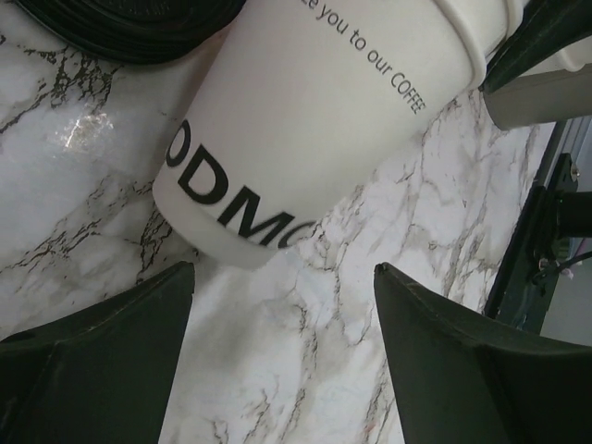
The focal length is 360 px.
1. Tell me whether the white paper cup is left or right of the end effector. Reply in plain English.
The white paper cup? right.
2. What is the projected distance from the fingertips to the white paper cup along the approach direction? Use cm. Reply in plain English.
1.8 centimetres ahead.
